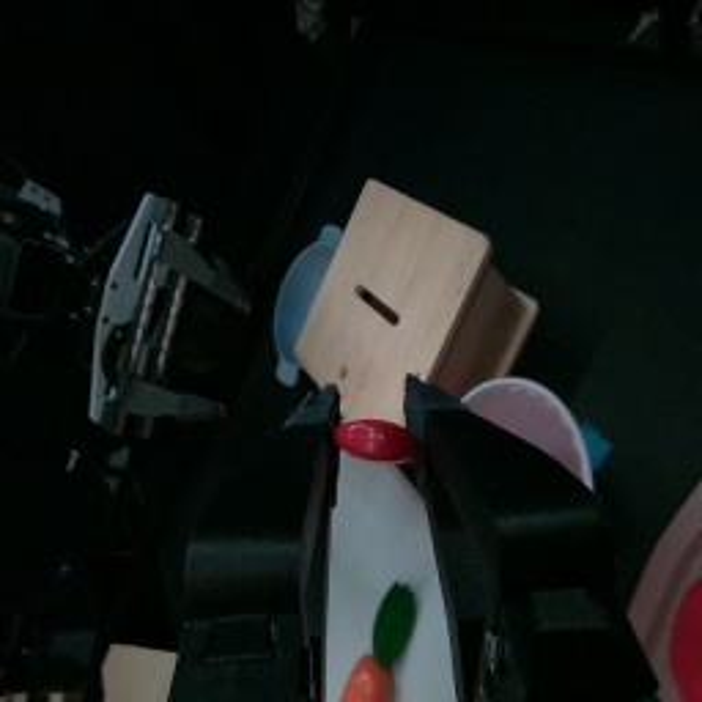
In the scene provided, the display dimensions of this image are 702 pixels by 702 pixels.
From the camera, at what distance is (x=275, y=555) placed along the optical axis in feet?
0.235

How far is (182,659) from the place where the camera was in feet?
0.222

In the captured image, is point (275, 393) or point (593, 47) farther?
point (275, 393)

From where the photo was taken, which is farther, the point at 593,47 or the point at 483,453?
the point at 593,47

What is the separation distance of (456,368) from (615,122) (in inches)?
8.70

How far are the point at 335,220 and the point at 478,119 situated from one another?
217mm

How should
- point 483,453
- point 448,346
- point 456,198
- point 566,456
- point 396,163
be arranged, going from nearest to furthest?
point 483,453
point 566,456
point 448,346
point 456,198
point 396,163

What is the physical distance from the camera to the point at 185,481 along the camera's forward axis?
740mm

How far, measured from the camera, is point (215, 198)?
0.692 meters

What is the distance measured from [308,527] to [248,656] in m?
0.020

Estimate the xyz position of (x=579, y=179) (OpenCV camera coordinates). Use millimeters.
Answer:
(208, -124, 389)

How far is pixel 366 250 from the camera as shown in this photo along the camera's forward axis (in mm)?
413

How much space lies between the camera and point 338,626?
45.9cm

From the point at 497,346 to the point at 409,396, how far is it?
0.912 feet

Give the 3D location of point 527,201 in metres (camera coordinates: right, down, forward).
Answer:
(0.173, -0.117, 0.420)

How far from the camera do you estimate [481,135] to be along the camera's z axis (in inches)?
18.68

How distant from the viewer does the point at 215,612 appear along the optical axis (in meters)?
0.071

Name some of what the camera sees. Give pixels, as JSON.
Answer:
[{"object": "knife", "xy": [371, 434]}]
